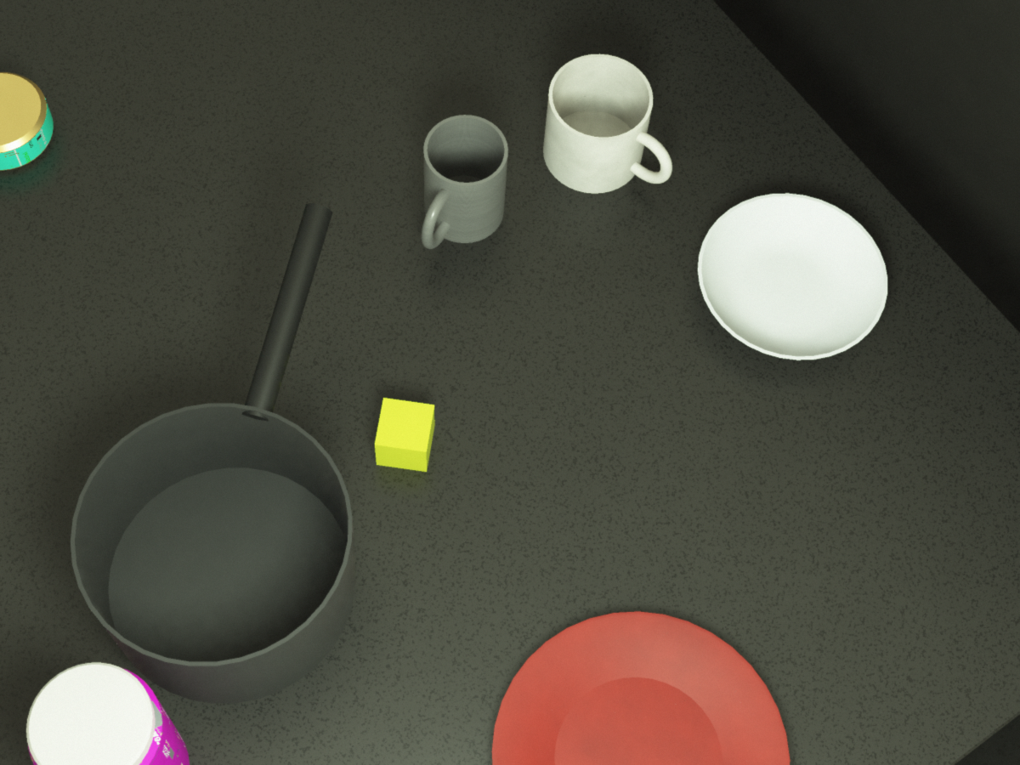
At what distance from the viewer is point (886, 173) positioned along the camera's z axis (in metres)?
1.685

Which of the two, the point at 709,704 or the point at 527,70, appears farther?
the point at 527,70

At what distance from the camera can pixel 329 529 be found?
1258 mm

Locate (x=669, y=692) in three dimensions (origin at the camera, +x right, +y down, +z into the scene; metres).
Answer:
(0.122, 0.236, 1.212)

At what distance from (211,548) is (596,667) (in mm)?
314

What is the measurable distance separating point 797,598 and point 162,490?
0.510 metres

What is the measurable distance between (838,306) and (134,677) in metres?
0.664

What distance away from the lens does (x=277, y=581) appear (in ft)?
4.061

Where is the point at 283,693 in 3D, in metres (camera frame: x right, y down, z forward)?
(-0.172, 0.235, 1.204)

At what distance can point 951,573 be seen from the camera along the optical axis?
1268 mm

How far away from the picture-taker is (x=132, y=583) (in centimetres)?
123.2

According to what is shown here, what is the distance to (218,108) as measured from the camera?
4.694ft

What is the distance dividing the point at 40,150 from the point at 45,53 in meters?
0.112

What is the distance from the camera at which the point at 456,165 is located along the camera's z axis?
54.71 inches

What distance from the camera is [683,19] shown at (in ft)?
4.905

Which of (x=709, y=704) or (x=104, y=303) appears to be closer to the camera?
(x=709, y=704)

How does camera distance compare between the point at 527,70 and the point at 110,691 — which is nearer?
the point at 110,691

